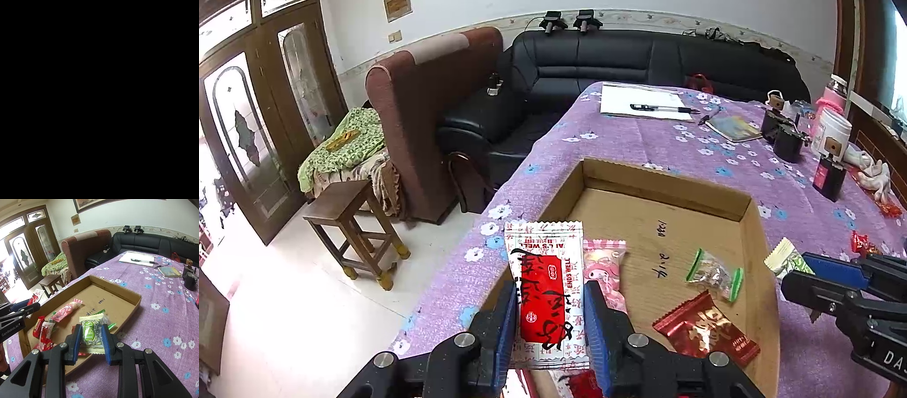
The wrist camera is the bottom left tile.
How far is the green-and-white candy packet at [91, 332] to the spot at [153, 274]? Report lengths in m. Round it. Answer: 0.37 meters
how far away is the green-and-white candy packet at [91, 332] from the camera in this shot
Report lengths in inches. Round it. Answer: 4 inches
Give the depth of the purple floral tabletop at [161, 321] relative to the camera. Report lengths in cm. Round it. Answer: 19 centimeters
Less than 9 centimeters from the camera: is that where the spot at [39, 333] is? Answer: No
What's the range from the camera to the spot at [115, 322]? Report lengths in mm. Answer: 212 millimeters
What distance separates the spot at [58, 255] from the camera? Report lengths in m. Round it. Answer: 2.31 meters
